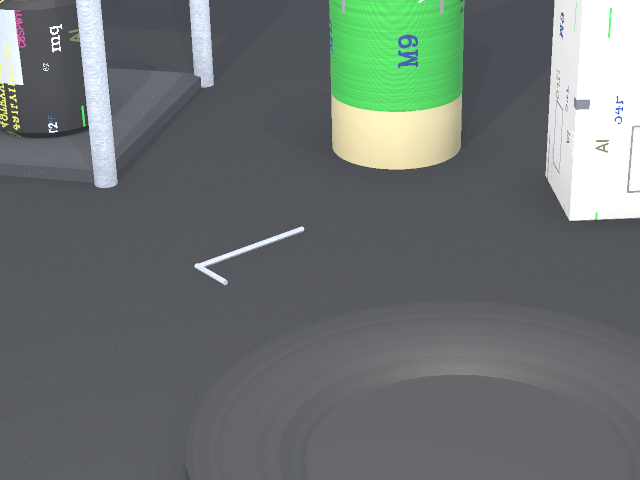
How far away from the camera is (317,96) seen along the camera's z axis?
102.5 cm

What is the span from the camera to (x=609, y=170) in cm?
79.8

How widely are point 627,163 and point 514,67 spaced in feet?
0.972

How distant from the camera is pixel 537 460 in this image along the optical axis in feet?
1.909

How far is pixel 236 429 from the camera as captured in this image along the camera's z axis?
23.33 inches

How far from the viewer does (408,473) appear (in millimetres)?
575

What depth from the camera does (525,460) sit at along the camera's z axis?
1.909ft

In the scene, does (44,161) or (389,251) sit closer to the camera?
(389,251)

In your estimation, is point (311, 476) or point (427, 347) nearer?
point (311, 476)

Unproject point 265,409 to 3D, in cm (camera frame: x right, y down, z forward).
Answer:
(-2.4, 7.6, 61.0)

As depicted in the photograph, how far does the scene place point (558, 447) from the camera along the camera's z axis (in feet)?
1.936

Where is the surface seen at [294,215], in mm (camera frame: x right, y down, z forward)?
(-16, -15, 828)

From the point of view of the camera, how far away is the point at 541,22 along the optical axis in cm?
118.8

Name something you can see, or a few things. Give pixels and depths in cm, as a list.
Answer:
- hex key (241,251): 78.0 cm

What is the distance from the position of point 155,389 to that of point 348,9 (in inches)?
12.49

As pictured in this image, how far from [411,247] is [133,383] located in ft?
0.667

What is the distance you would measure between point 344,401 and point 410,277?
5.47 inches

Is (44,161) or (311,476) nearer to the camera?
(311,476)
